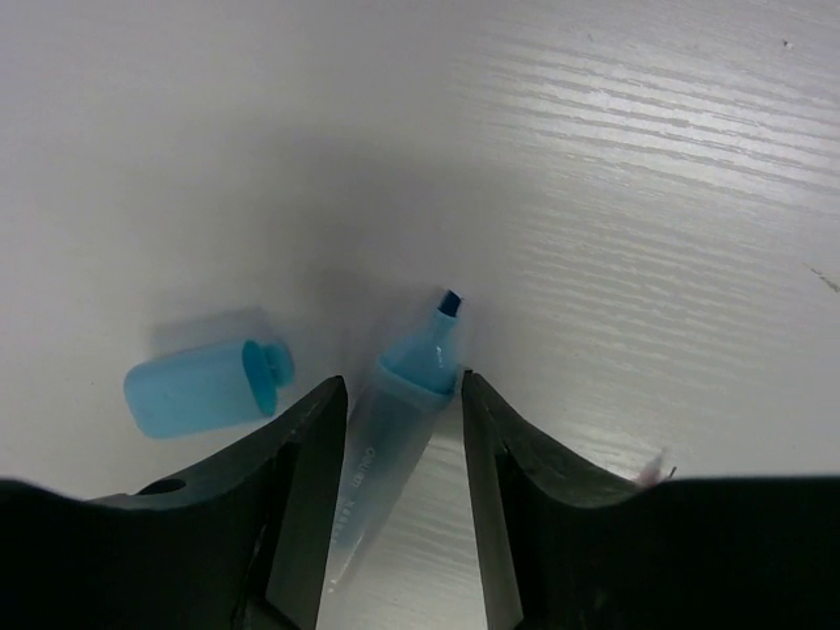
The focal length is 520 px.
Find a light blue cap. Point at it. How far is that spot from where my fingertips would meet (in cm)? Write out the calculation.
Where the fingertips would meet: at (404, 386), depth ~ 14.9 cm
Light blue cap: at (219, 386), depth ~ 14.3 cm
Ahead = object depth - fingertip depth = 14.3 - 14.9 = -0.6 cm
Right of the fingertips ~ -5.1 cm
Down from the fingertips ~ 0.0 cm
Straight-line distance = sqrt(ahead**2 + right**2 + down**2) = sqrt((-0.6)**2 + (-5.1)**2 + 0.0**2) = 5.1 cm
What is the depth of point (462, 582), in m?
0.170
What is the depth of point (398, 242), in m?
0.142
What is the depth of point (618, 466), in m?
0.153
